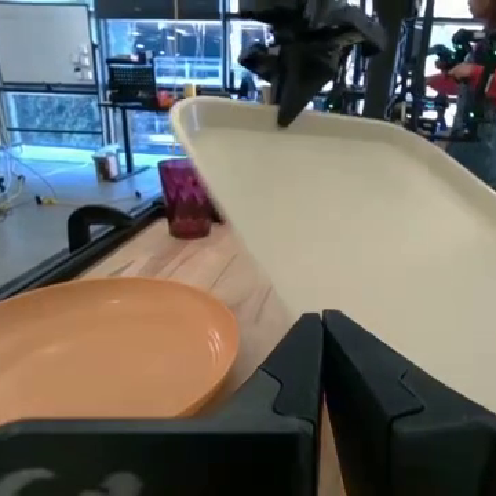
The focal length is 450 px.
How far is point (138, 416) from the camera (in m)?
0.330
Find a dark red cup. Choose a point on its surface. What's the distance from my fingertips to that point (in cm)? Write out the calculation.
Where the fingertips would meet: pixel (320, 330), depth ≈ 11.0 cm
Dark red cup: pixel (185, 196), depth ≈ 67.3 cm
Ahead = object depth - fingertip depth = 67.3 - 11.0 = 56.3 cm
Right of the fingertips ≈ -15.1 cm
Down from the fingertips ≈ -10.4 cm
Total distance = √(ahead² + right² + down²) = √(56.3² + (-15.1)² + (-10.4)²) = 59.2 cm
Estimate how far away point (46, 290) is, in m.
0.437
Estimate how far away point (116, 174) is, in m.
4.211
